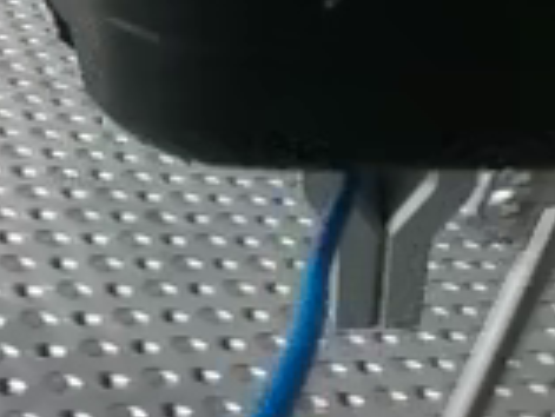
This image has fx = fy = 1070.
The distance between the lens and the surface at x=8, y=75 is 17.5 inches.
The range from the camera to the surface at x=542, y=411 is 13.5 inches.
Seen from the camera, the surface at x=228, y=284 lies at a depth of 14.1 inches.
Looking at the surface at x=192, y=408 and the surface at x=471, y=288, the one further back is the surface at x=471, y=288.
